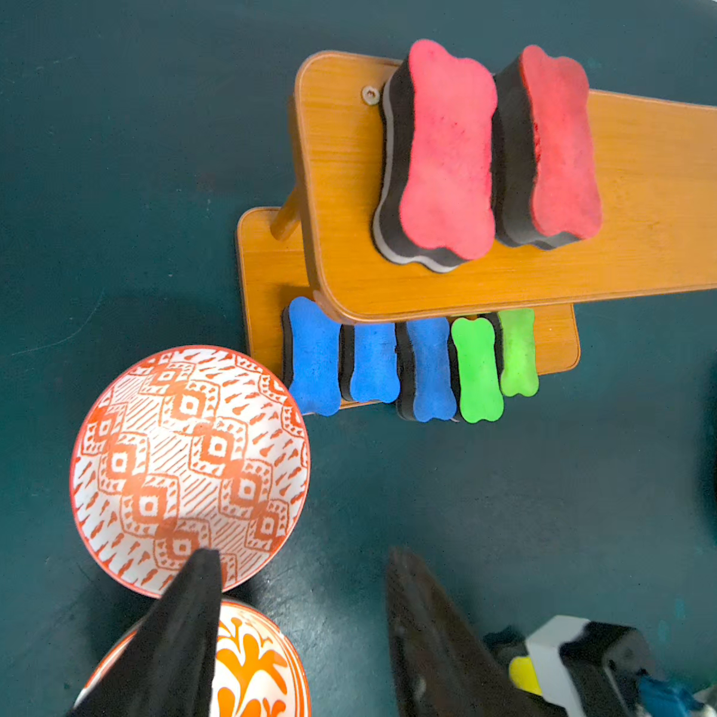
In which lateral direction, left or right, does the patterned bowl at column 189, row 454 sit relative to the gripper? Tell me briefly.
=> Confirmed: left.
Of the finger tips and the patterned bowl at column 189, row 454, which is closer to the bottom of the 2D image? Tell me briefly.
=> The finger tips are nearer the bottom of the 2D image than the patterned bowl at column 189, row 454.
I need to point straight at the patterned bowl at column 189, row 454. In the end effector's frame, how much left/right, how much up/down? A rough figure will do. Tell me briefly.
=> Go 7 centimeters left and 7 centimeters down.
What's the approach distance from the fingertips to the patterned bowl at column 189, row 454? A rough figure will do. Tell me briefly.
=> Still 13 centimeters.
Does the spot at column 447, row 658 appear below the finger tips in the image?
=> Yes.
